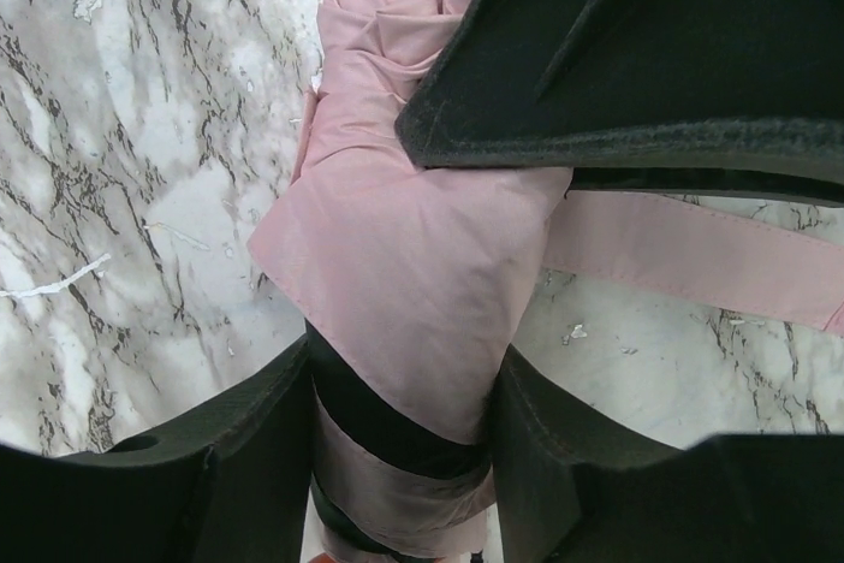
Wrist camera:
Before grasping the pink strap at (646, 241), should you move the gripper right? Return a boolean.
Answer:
True
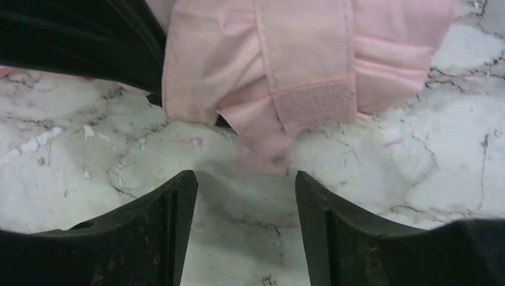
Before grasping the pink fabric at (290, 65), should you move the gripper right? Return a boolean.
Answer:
True
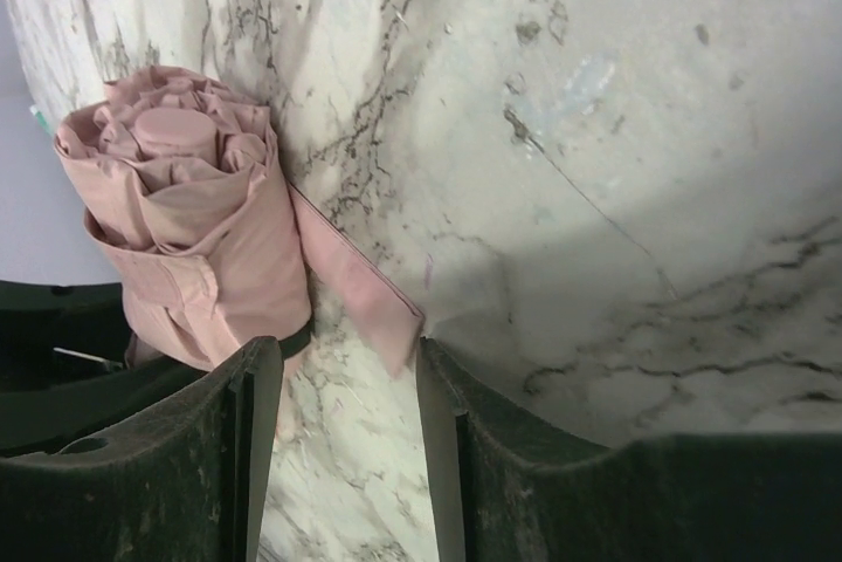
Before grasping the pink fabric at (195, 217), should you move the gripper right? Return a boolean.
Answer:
False
